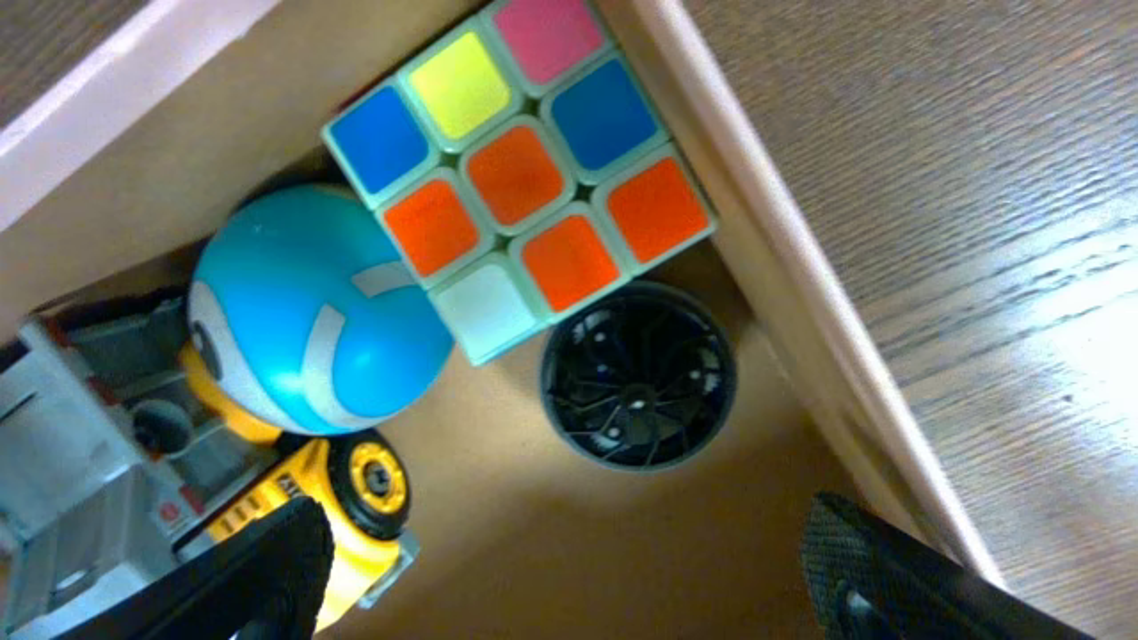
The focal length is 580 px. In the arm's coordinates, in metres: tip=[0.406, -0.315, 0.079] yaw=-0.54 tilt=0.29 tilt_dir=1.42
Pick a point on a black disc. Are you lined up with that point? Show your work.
Black disc: at (637, 365)
Going straight down, the gripper lands at: (594, 409)
Error right in the picture ≈ 0.011 m
Error up in the picture ≈ 0.013 m
Picture right, in the arm's axes = (cos(yaw), sin(yaw)) = (cos(-0.54), sin(-0.54)) = (0.858, -0.514)
Picture up, in the arm's axes = (-sin(yaw), cos(yaw)) = (0.514, 0.858)
Move = error right × picture right + error up × picture up = 0.011 × (0.858, -0.514) + 0.013 × (0.514, 0.858) = (0.016, 0.005) m
New position = tip + move = (0.406, -0.315) + (0.016, 0.005) = (0.422, -0.310) m
Distance to move = √(0.016² + 0.005²) = 0.017 m
Lined up (within 0.02 m)? 0.017 < 0.02, so yes
